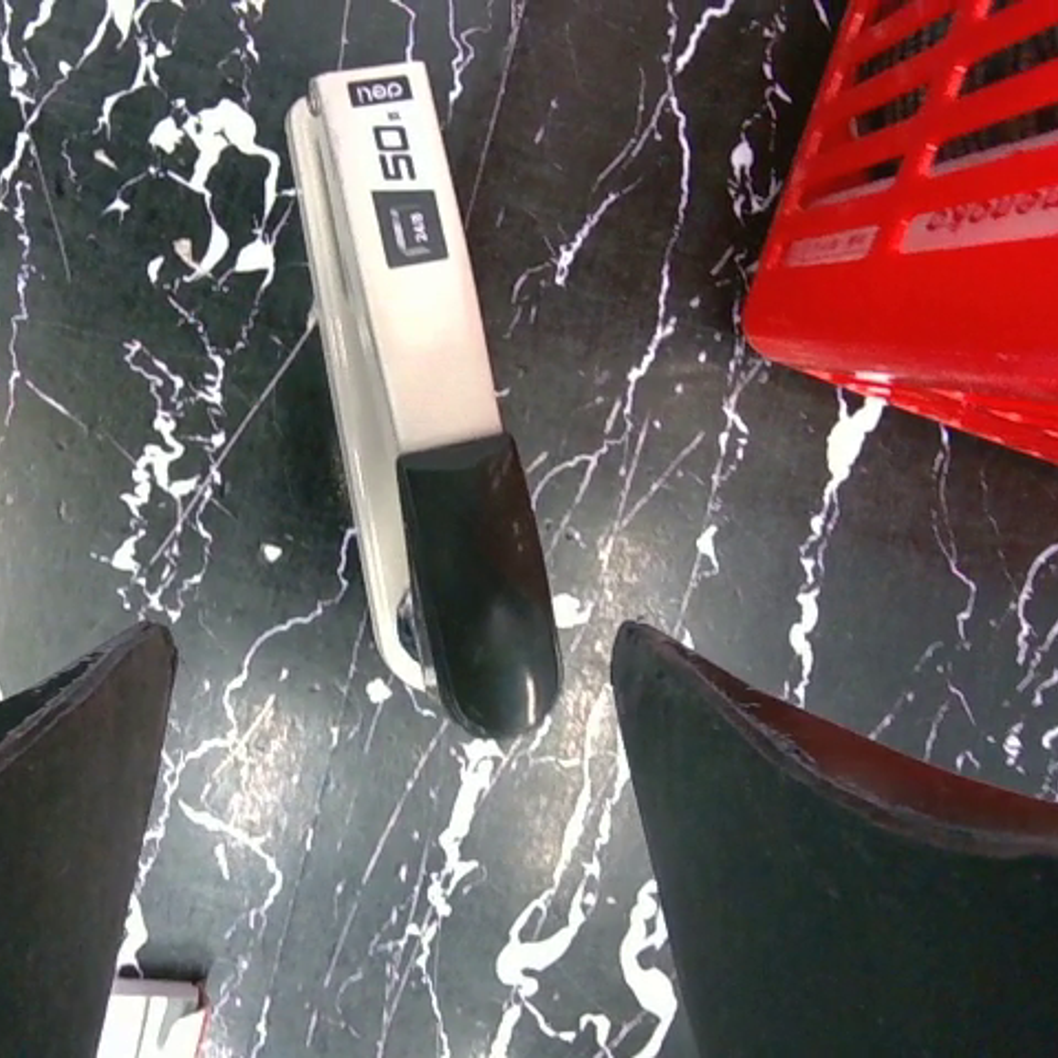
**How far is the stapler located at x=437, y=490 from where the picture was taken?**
The camera is 17.4cm from the stapler located at x=437, y=490.

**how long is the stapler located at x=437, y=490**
Maybe 14.0cm.

